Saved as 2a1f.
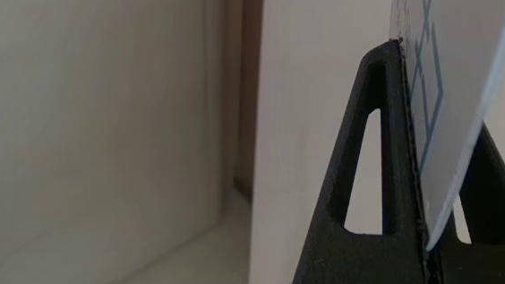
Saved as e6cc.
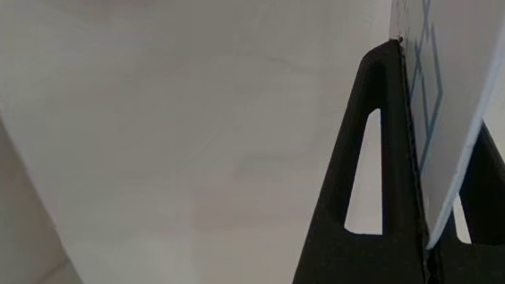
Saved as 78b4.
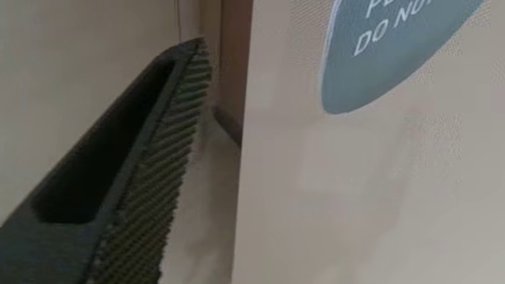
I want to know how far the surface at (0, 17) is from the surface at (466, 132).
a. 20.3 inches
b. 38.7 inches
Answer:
a
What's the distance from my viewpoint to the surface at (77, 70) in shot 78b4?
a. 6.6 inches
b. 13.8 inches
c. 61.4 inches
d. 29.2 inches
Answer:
d
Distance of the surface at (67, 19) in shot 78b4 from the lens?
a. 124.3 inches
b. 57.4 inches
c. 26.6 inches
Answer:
c
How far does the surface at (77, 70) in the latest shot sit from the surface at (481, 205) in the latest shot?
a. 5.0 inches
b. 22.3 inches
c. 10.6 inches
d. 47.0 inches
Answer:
b
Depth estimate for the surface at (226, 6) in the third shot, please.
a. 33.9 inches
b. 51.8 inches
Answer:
a
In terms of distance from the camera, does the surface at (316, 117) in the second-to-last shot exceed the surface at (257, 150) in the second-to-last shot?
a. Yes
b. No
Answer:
b
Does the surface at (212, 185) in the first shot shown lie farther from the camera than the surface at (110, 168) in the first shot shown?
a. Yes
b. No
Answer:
a
